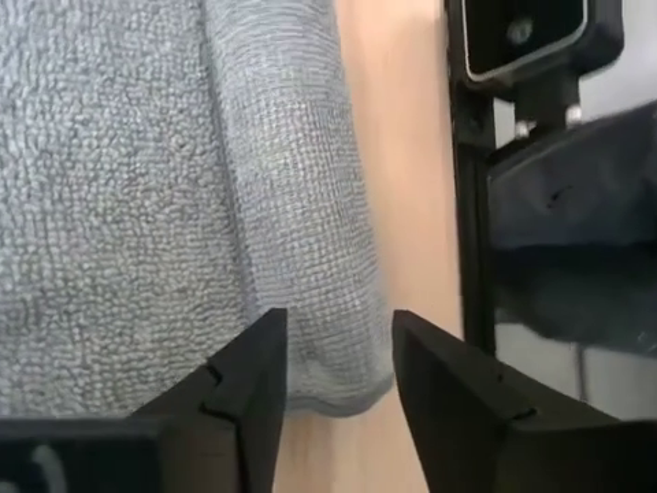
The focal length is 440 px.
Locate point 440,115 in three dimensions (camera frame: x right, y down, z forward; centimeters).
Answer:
(4.3, -5.1, 17.5)

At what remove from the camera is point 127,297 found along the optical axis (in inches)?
4.06

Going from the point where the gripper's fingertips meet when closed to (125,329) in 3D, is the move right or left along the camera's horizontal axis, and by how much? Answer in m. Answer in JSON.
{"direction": "left", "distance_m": 0.051}

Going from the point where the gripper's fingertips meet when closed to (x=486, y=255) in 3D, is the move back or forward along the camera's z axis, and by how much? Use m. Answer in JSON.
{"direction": "forward", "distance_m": 0.072}

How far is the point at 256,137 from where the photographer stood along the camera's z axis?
0.376ft

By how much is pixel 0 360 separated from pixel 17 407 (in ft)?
0.034

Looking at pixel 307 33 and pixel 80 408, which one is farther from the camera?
pixel 307 33

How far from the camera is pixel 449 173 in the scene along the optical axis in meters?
0.176

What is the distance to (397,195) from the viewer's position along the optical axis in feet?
0.521

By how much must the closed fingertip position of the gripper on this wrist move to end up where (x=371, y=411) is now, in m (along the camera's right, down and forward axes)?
(0.011, 0.033, 0.035)

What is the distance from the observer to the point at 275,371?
0.263ft

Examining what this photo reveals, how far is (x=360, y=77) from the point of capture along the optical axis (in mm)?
154

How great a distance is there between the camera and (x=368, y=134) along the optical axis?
15.4 centimetres

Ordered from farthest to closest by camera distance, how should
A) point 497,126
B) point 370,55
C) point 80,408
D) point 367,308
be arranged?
point 497,126 → point 370,55 → point 367,308 → point 80,408

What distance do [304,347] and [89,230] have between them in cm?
5.9

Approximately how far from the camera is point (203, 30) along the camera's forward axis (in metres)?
0.121

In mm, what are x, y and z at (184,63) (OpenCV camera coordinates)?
(-39, -49, 117)

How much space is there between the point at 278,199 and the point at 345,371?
47mm

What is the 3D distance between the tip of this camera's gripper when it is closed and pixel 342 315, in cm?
0.4

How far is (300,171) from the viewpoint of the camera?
4.48 inches

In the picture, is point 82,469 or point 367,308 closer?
point 82,469

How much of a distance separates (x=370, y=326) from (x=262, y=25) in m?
0.085

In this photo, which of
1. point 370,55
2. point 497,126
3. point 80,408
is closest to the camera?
point 80,408

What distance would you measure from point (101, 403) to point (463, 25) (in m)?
0.175

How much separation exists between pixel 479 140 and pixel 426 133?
0.028 meters

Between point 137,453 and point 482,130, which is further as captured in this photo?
point 482,130

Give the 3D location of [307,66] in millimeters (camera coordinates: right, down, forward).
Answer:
(-6, -48, 119)
